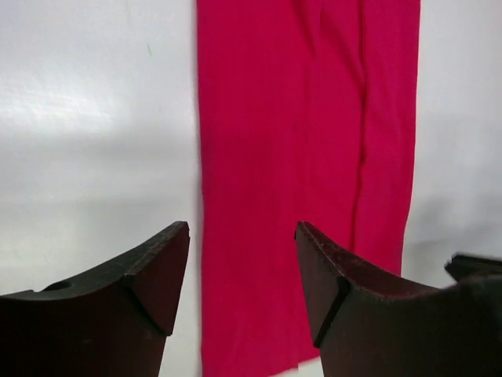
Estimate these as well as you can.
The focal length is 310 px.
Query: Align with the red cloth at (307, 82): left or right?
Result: right
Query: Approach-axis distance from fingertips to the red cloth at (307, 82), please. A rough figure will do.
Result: 17 centimetres
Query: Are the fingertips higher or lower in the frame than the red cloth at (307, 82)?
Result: lower
